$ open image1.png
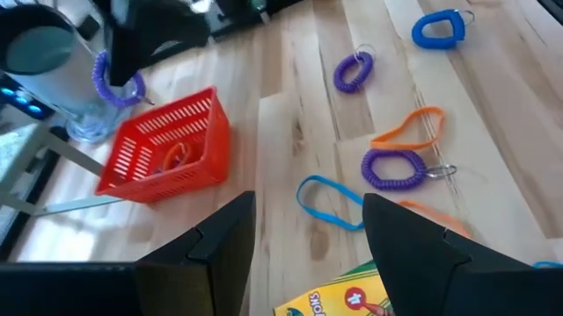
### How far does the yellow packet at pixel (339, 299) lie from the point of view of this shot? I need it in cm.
approx. 20.5 cm

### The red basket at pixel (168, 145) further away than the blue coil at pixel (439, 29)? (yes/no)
yes

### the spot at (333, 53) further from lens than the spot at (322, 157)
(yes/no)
yes

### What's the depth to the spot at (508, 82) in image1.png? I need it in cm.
approx. 25.3 cm

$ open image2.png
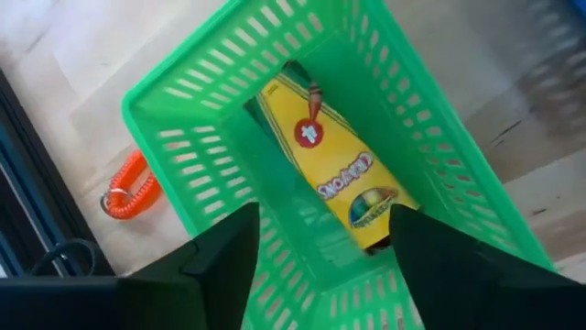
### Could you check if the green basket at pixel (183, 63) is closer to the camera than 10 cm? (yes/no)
no

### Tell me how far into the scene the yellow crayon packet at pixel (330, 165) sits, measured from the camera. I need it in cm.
approx. 14.7 cm

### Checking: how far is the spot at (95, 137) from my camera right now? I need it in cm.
approx. 21.3 cm

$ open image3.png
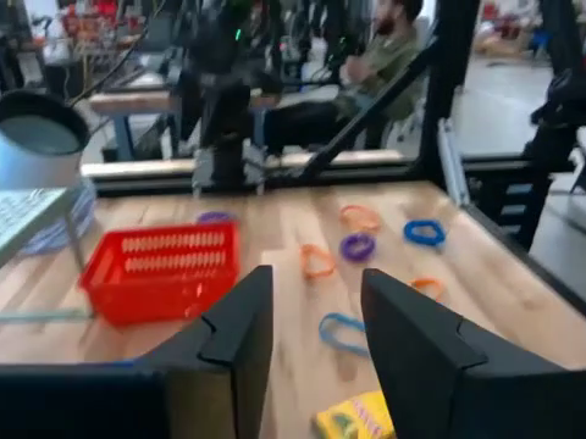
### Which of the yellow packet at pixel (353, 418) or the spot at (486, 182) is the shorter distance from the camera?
the yellow packet at pixel (353, 418)

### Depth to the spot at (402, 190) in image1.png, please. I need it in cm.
approx. 24.1 cm

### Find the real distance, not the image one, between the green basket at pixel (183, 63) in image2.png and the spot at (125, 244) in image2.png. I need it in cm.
approx. 16.0 cm

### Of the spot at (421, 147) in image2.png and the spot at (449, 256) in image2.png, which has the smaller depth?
the spot at (449, 256) in image2.png

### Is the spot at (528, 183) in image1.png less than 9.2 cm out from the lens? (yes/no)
no

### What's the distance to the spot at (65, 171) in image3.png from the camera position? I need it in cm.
approx. 50.6 cm

